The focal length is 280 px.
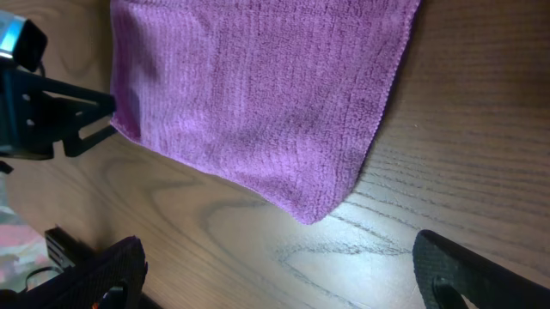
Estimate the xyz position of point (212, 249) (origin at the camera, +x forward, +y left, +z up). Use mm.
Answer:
(288, 62, -99)

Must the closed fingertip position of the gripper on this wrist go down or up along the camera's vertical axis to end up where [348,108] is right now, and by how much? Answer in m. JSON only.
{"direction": "up", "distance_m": 0.064}

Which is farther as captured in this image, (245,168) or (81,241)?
(81,241)

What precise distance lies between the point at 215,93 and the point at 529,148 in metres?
0.21

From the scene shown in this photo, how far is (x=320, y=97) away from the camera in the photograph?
0.622 ft

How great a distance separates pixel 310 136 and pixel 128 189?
0.927 ft

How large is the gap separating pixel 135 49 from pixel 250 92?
0.15 m

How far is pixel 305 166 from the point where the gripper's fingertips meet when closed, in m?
0.11

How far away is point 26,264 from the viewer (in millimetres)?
1011

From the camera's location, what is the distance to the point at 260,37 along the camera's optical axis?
20.5cm

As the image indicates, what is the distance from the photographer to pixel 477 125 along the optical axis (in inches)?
5.67

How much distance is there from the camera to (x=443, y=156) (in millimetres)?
155

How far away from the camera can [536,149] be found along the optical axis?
0.435 ft

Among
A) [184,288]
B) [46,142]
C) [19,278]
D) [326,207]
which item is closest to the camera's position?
[326,207]

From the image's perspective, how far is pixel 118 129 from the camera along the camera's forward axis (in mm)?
310

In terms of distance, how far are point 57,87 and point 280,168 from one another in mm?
202

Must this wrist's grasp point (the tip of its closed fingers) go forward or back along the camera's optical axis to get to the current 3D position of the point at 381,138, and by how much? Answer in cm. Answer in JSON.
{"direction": "forward", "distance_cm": 7.8}

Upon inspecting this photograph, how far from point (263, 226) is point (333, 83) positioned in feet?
0.44

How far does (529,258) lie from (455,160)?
0.06m

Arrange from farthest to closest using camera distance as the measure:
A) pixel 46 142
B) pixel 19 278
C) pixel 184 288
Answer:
pixel 19 278 > pixel 184 288 > pixel 46 142

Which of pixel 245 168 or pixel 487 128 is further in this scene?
pixel 245 168

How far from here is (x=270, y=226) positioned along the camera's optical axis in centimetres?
23.7

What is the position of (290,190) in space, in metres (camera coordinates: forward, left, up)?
(0.214, -0.014, -0.029)

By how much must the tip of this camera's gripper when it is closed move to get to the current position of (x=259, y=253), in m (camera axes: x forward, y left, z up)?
(0.156, 0.012, -0.055)

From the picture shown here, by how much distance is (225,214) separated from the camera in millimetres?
266

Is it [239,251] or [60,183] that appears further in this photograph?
[60,183]

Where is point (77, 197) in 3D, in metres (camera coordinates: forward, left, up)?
(0.471, 0.332, -0.076)
